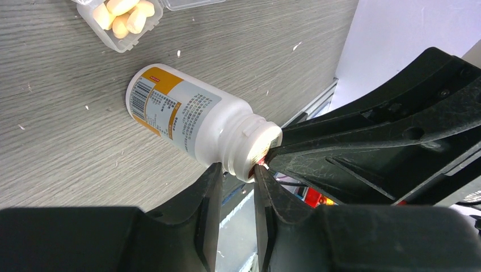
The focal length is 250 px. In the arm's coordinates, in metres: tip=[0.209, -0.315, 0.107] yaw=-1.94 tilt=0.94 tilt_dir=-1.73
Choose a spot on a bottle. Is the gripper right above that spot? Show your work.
Bottle: at (187, 119)
Spot straight below the gripper: (139, 113)
Offset right in the image ≈ -0.004 m
Offset up in the image ≈ 0.023 m (measured in the arm's xy plane; from this camera angle, the point appears below the landing spot)
Image right, in the arm's axes = (cos(yaw), sin(yaw)) = (cos(-1.94), sin(-1.94)) = (-0.361, -0.933)
Image up, in the arm's axes = (-sin(yaw), cos(yaw)) = (0.933, -0.361)
Move = offset right * image right + offset up * image up = -0.004 * (-0.361, -0.933) + 0.023 * (0.933, -0.361) = (0.023, -0.005) m
New position = tip + move = (0.209, -0.315) + (0.023, -0.005) = (0.232, -0.320) m
Length of the move = sqrt(0.023^2 + (-0.005)^2) = 0.024 m
Lined up (within 0.02 m)? 0.024 >= 0.02, so no
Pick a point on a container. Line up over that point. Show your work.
Container: at (116, 35)
Spot straight below the gripper: (139, 113)
Offset right in the image ≈ -0.007 m
Offset up in the image ≈ 0.064 m
Image right, in the arm's axes = (cos(yaw), sin(yaw)) = (cos(-1.94), sin(-1.94)) = (-0.361, -0.933)
Image up, in the arm's axes = (-sin(yaw), cos(yaw)) = (0.933, -0.361)
Move = offset right * image right + offset up * image up = -0.007 * (-0.361, -0.933) + 0.064 * (0.933, -0.361) = (0.062, -0.017) m
New position = tip + move = (0.209, -0.315) + (0.062, -0.017) = (0.271, -0.332) m
Length of the move = sqrt(0.062^2 + (-0.017)^2) = 0.064 m
Lined up before moving (within 0.02 m)? 0.064 >= 0.02, so no
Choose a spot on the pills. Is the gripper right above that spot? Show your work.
Pills: at (121, 11)
Spot straight below the gripper: (139, 113)
Offset right in the image ≈ -0.001 m
Offset up in the image ≈ 0.077 m
Image right, in the arm's axes = (cos(yaw), sin(yaw)) = (cos(-1.94), sin(-1.94)) = (-0.361, -0.933)
Image up, in the arm's axes = (-sin(yaw), cos(yaw)) = (0.933, -0.361)
Move = offset right * image right + offset up * image up = -0.001 * (-0.361, -0.933) + 0.077 * (0.933, -0.361) = (0.072, -0.027) m
New position = tip + move = (0.209, -0.315) + (0.072, -0.027) = (0.281, -0.342) m
Length of the move = sqrt(0.072^2 + (-0.027)^2) = 0.077 m
Lined up (within 0.02 m)? 0.077 >= 0.02, so no
